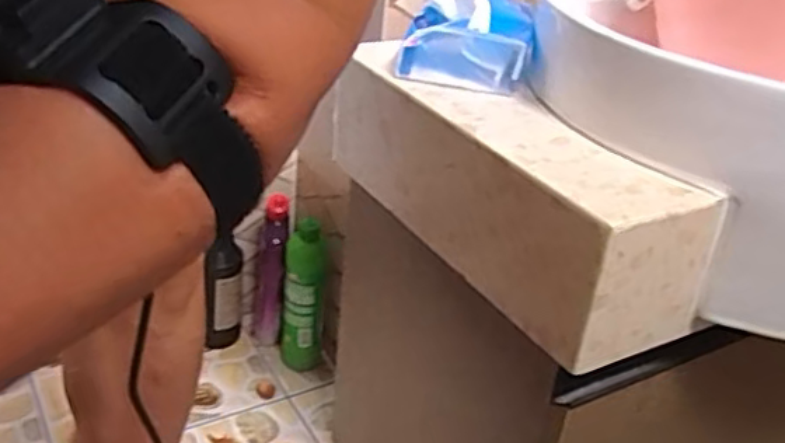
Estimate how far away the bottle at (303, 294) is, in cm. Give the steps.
Edge pixels: (308, 217), (299, 372)
True span ≈ 21.6 cm
Apparent span = √((308 − 299)² + (372 − 217)²) = 155 px
Focal length ≈ 780 px
Depth = focal length × true span ÷ apparent span = 780 × 21.6 ÷ 155 = 108.7 cm
